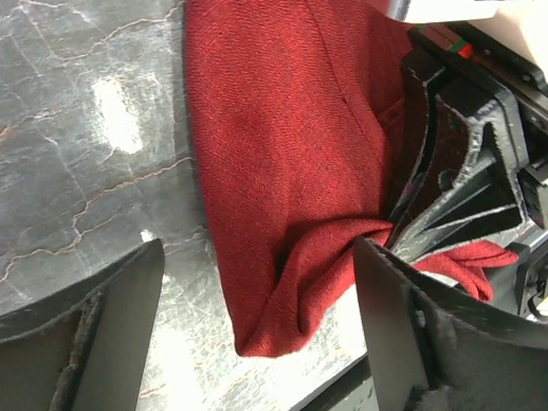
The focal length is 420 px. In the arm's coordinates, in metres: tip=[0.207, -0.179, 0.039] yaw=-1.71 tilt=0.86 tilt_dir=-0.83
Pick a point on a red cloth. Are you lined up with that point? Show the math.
Red cloth: pixel (292, 64)
Where the gripper would land, going straight down: (224, 233)
Error right in the image ~ 0.038 m
Error up in the image ~ 0.066 m
Image right, in the arm's axes = (cos(yaw), sin(yaw)) = (cos(-1.71), sin(-1.71)) = (-0.139, -0.990)
Image up, in the arm's axes = (-sin(yaw), cos(yaw)) = (0.990, -0.139)
Move = error right * image right + error up * image up = 0.038 * (-0.139, -0.990) + 0.066 * (0.990, -0.139) = (0.060, -0.047) m
Target = tip + move = (0.207, -0.179) + (0.060, -0.047) = (0.267, -0.226) m
Distance to move = sqrt(0.060**2 + (-0.047)**2) = 0.076 m
Lined up (within 0.02 m)? 0.076 >= 0.02, so no
